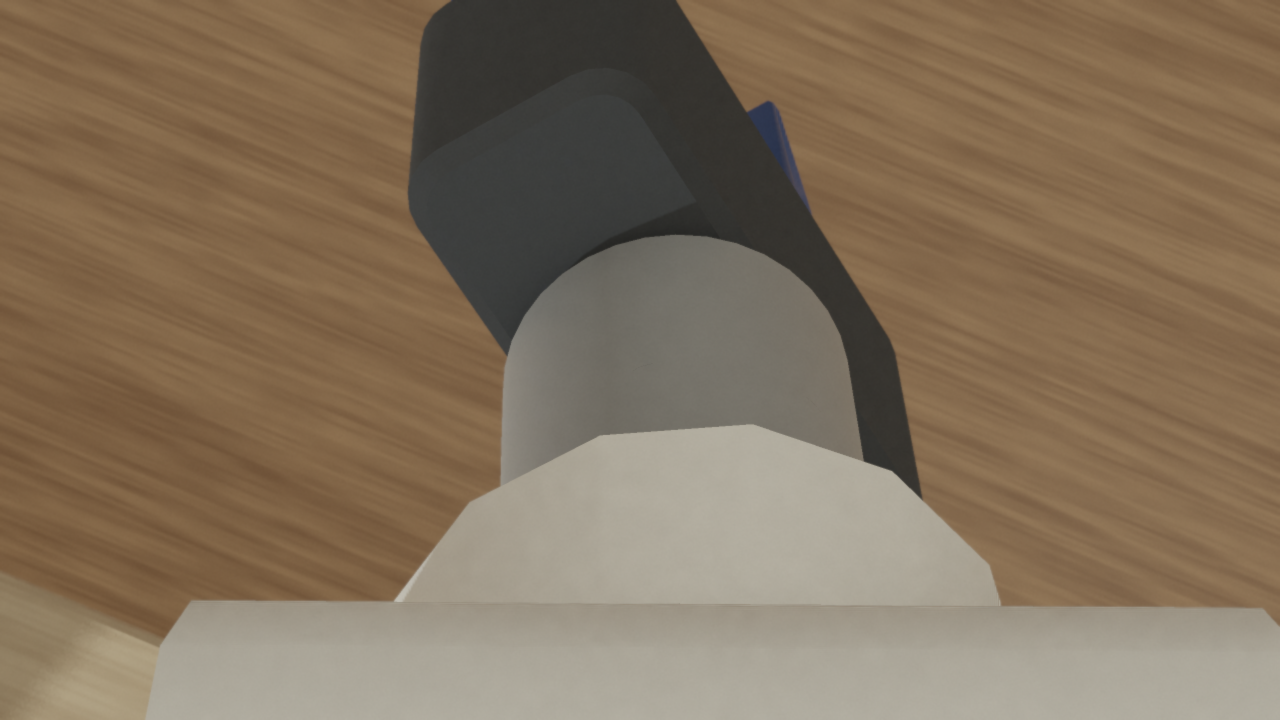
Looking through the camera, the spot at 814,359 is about 438 mm away.
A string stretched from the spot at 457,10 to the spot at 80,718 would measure 405 mm.
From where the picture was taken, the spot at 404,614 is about 334 mm away.
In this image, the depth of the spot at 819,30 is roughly 1559 mm.
